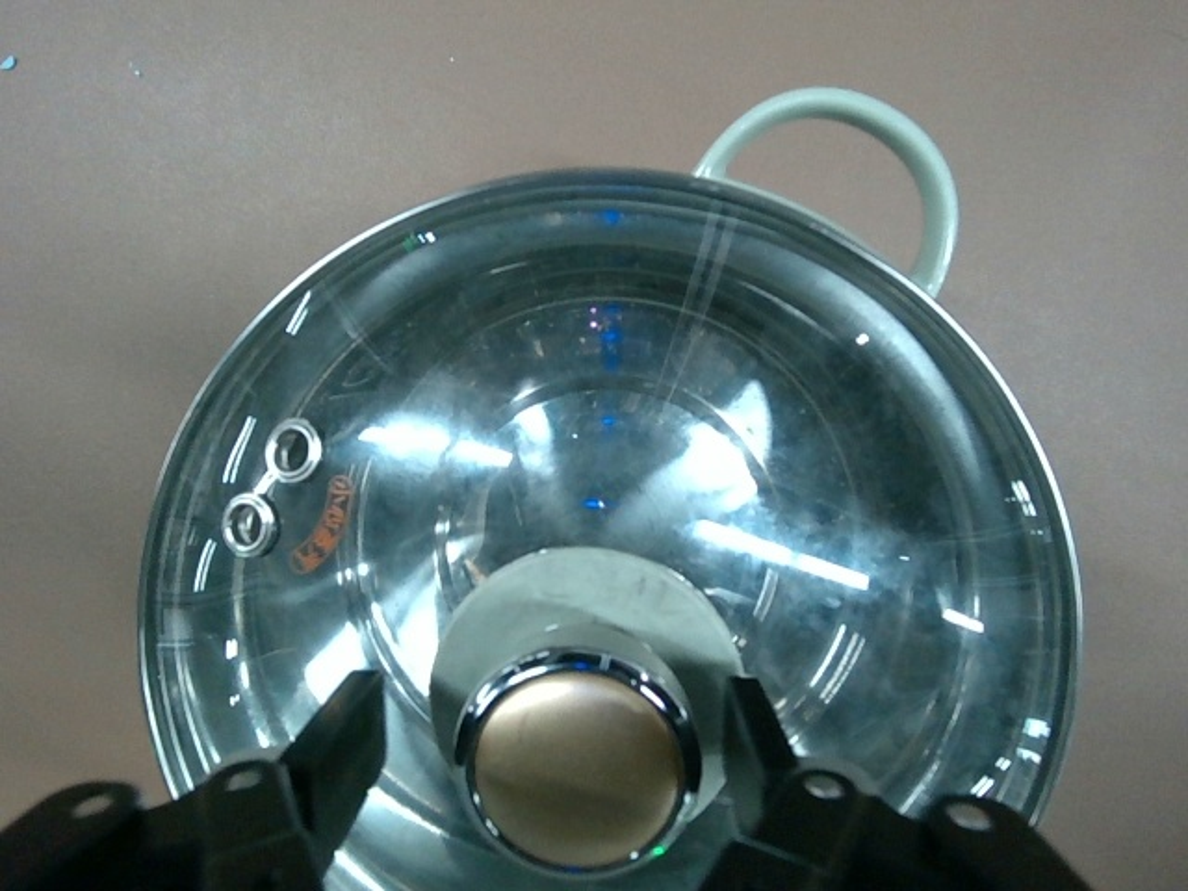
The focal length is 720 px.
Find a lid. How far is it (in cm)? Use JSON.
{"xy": [888, 561], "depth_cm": 19.9}
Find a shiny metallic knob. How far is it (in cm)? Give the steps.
Pixel: (580, 780)
Edge pixels: (470, 770), (684, 770)
Size in the image = 684 − 470 = 214 px
Physical size ≈ 3.9 cm
Depth = focal length × physical size / size in the image = 720 × 3.9 / 214 = 13.1 cm
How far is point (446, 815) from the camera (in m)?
0.218
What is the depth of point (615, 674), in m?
0.128
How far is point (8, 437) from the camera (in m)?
0.324
